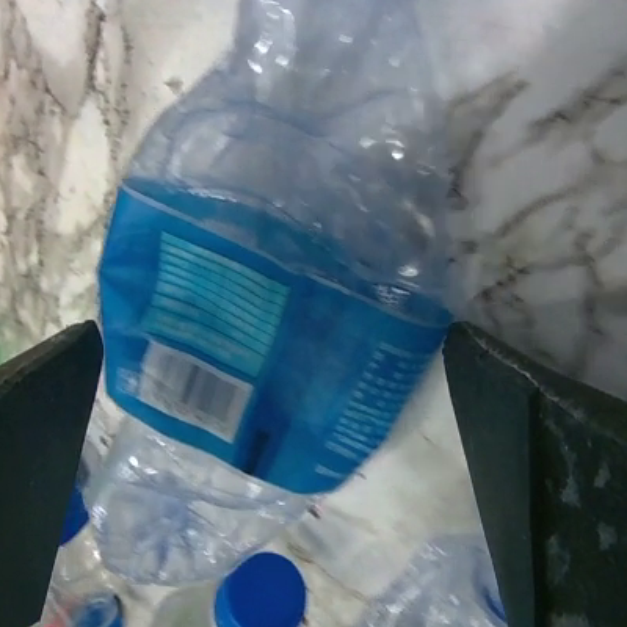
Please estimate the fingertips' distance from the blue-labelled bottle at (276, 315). 2.4 centimetres
